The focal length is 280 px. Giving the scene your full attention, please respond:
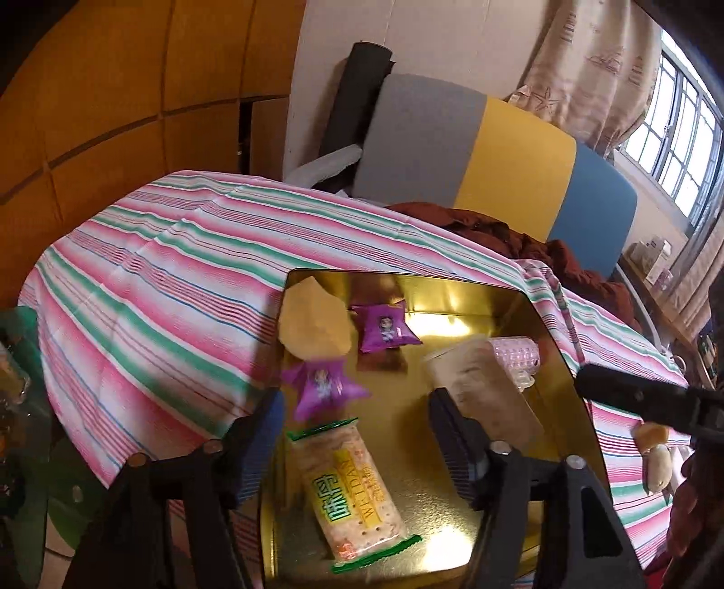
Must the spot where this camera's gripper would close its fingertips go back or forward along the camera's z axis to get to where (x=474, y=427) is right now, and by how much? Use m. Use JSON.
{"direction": "back", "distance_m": 0.047}

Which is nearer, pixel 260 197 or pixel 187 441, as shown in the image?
pixel 187 441

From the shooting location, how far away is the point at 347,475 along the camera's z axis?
160mm

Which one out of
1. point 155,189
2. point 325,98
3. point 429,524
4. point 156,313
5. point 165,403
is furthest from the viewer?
point 325,98

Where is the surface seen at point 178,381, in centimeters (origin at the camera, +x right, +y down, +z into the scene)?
(-15.7, 5.8, 20.6)

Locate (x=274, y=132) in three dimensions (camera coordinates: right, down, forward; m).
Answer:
(-0.384, -0.866, 1.070)

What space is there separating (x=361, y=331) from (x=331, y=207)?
0.286 metres

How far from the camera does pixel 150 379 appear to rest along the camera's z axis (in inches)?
7.81

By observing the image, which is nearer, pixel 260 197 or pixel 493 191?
pixel 260 197

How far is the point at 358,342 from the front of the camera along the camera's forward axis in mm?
269

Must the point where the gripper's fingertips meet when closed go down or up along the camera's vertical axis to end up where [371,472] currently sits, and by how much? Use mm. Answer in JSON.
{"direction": "down", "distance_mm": 69}

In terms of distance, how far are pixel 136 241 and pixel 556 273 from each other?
1.000 m

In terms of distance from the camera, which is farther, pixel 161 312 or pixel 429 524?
pixel 161 312

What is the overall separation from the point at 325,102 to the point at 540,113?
97.2 centimetres

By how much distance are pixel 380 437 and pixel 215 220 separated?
39.9cm

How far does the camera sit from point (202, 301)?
0.899 ft

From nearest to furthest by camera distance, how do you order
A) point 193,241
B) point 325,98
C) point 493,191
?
point 193,241 → point 493,191 → point 325,98

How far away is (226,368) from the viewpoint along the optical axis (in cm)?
22.7

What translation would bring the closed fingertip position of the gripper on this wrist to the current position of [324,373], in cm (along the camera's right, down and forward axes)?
(-2.3, 0.7, 7.2)

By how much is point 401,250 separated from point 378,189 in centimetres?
66.2

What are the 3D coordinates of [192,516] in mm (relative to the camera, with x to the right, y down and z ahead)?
(-40, 49, 46)

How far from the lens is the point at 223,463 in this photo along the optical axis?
0.228 feet

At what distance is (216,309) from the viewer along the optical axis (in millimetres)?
271

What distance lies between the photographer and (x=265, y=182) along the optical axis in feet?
1.696

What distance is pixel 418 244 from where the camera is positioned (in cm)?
41.9

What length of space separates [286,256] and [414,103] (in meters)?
0.843

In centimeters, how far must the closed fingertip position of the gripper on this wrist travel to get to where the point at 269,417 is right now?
4.7
